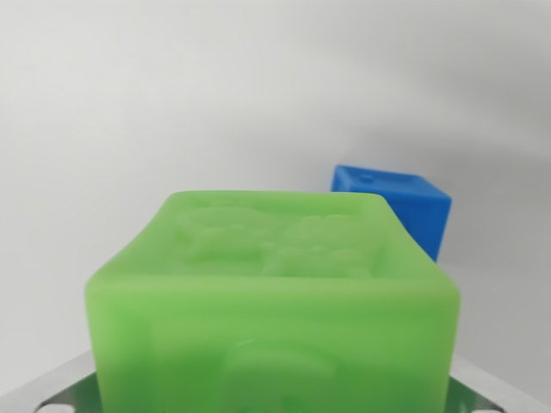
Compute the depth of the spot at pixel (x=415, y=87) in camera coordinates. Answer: From the look of it, the spot at pixel (x=415, y=87) is 26 centimeters from the camera.
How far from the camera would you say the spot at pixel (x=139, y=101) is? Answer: The camera sees the spot at pixel (x=139, y=101) at a depth of 26 centimeters.
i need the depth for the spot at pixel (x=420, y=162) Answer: The spot at pixel (x=420, y=162) has a depth from the camera of 27 centimeters.
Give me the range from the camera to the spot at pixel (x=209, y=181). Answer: In camera coordinates, the spot at pixel (x=209, y=181) has a depth of 27 centimeters.
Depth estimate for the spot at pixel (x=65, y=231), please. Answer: The z-distance from the camera to the spot at pixel (x=65, y=231) is 28 centimeters.
